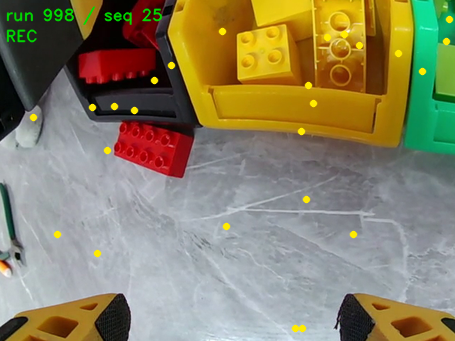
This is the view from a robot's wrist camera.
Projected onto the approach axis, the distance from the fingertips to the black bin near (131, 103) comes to 14.8 cm.
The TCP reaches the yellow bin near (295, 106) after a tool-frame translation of 3.1 cm to the right, 4.1 cm up and 9.1 cm forward.
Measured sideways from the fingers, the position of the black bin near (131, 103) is 7.5 cm to the left.
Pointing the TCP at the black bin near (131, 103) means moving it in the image up.
